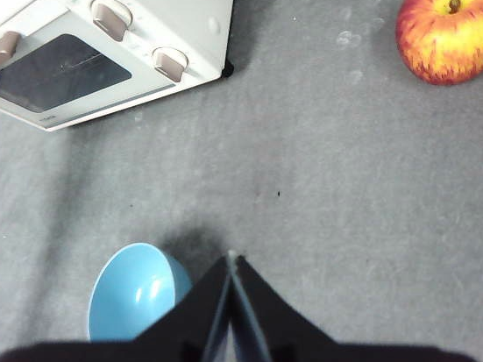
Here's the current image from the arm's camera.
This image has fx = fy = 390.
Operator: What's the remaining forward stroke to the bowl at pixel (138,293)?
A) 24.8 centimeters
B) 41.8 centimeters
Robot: A
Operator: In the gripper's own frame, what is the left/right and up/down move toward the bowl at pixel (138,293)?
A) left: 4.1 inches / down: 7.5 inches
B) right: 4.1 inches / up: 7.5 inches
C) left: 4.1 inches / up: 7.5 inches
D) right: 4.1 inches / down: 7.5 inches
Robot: A
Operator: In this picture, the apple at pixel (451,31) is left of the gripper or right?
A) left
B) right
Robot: B
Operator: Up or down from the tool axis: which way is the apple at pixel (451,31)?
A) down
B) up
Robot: B
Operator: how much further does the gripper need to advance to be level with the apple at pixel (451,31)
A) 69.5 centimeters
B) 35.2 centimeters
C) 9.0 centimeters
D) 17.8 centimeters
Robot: D
